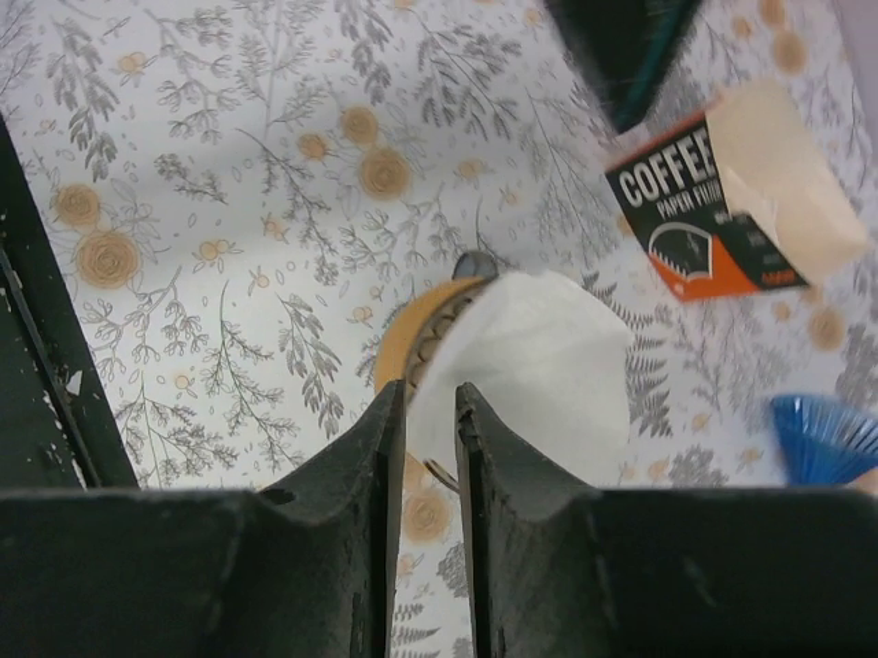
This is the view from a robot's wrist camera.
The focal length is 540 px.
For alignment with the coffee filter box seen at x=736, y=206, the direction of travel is right.
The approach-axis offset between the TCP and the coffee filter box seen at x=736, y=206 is 0.19 metres.
